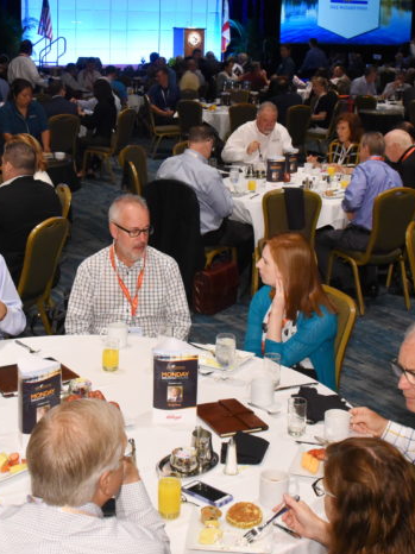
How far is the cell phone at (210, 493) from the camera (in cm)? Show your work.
Edge pixels: (182, 488), (232, 498)
Physical size across the view ≈ 15.0 cm
Size in the image = √((232 − 182)² + (498 − 488)²) = 51 px
Focal length ≈ 940 px
Depth = focal length × physical size ÷ size in the image = 940 × 15.0 ÷ 51 = 276.5 cm
